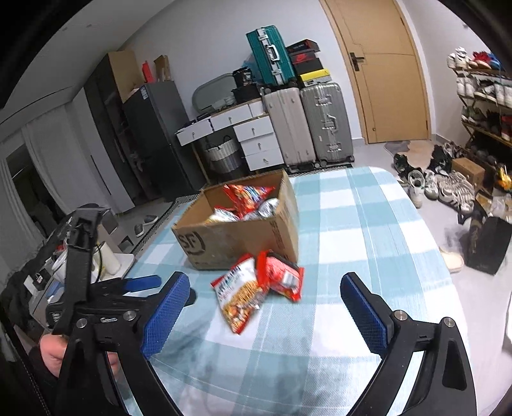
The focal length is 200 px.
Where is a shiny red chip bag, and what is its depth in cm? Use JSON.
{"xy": [285, 276], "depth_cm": 27.6}
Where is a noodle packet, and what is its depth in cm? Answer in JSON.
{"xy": [240, 291], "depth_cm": 26.9}
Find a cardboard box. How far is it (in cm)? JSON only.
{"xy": [214, 246], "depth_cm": 34.6}
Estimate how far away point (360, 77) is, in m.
1.788
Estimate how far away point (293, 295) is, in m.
0.276
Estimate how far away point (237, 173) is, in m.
2.458
